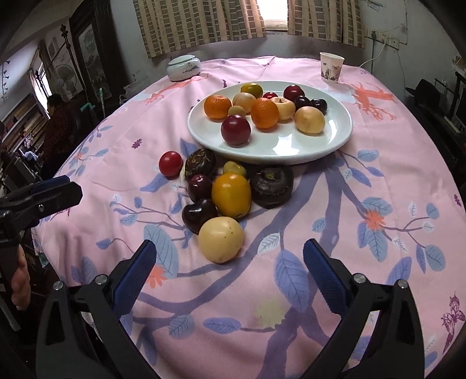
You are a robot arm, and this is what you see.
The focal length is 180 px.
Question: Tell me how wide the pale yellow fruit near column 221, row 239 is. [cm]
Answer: 3.9 cm

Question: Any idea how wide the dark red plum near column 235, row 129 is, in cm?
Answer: 3.8 cm

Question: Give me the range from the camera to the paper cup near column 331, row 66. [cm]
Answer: 33.6 cm

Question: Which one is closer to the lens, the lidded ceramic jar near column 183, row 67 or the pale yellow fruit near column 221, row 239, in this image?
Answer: the pale yellow fruit

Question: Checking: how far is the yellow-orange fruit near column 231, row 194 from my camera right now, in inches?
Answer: 6.3 in

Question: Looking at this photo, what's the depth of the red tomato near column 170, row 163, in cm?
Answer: 21.3 cm

